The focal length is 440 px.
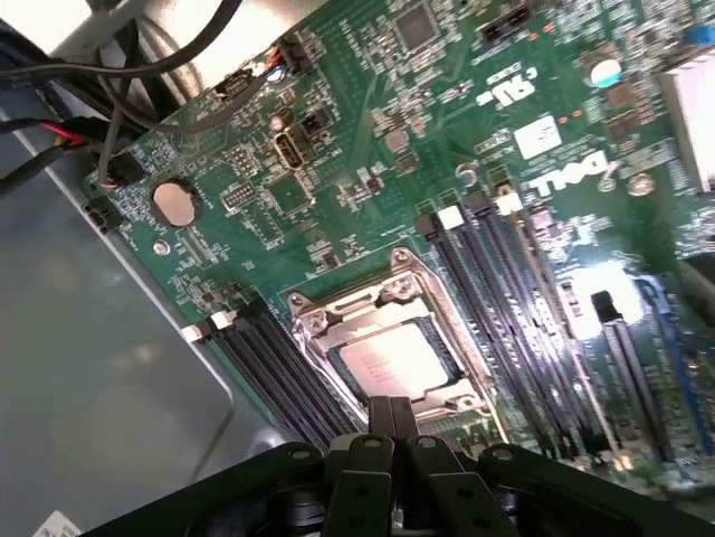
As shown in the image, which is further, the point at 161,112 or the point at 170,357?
the point at 170,357

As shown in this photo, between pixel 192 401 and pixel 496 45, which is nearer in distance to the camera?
pixel 496 45

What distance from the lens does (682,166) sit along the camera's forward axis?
0.154m

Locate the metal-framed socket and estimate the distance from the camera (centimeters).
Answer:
(385,308), 19.6 centimeters

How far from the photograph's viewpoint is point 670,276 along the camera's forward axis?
0.562ft

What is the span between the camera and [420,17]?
0.147m

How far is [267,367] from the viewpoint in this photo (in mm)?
233

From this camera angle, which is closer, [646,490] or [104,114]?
[104,114]

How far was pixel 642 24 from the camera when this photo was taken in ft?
0.450

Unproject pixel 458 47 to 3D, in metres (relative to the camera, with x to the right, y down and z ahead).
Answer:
(0.035, -0.077, 0.149)

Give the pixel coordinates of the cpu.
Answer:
(393,363)

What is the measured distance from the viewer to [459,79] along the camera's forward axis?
0.154 meters

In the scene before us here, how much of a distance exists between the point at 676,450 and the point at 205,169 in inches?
10.28

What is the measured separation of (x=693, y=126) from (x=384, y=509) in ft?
0.490

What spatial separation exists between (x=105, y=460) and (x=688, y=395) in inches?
9.73

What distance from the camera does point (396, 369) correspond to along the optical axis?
21.1 cm

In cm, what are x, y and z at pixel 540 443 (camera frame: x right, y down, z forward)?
(9.5, 8.8, 22.5)

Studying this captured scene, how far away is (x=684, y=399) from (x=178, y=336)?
24.5 cm

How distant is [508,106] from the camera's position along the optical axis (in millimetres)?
155
